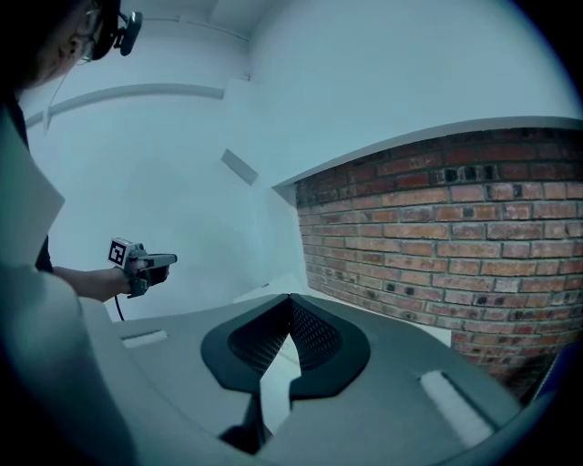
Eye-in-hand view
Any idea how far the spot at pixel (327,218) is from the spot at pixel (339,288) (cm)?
38.0
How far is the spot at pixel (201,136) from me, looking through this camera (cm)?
62.3
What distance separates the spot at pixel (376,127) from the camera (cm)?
29.0
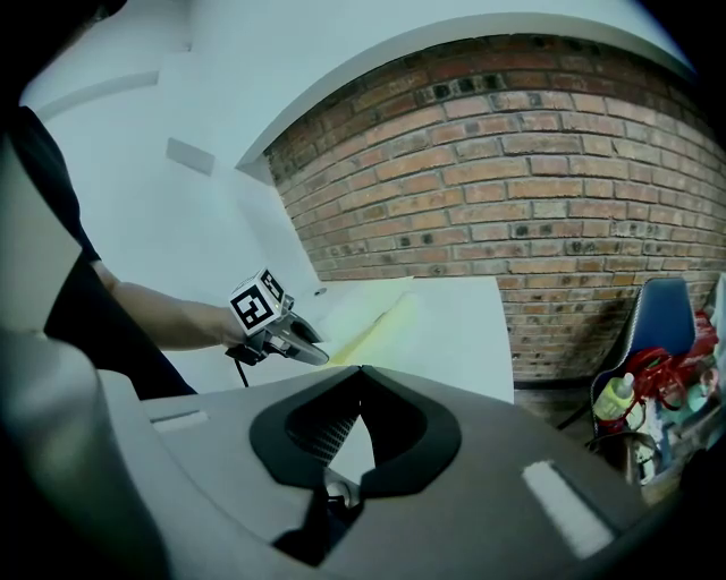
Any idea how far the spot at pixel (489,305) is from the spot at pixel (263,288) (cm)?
51.6
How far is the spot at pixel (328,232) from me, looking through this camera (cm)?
69.5
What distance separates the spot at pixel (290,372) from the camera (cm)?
43.6
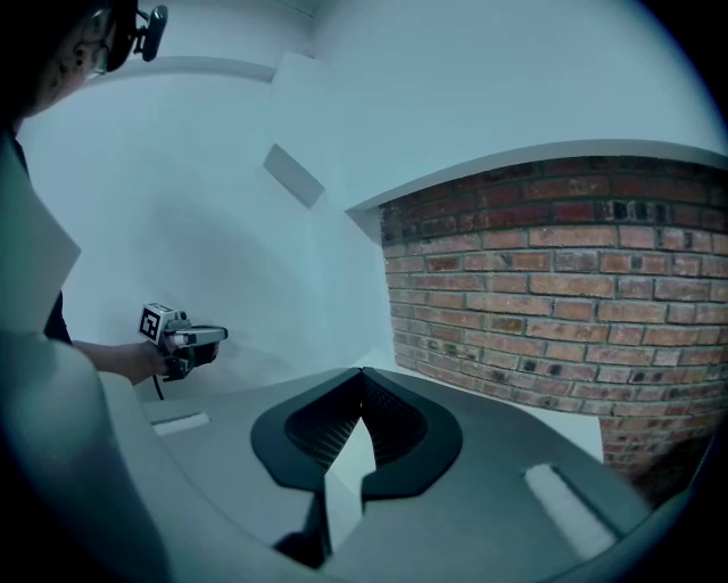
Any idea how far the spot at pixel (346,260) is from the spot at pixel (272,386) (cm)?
53.2
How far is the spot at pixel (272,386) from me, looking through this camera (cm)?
52.1
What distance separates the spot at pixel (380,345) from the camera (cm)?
68.6
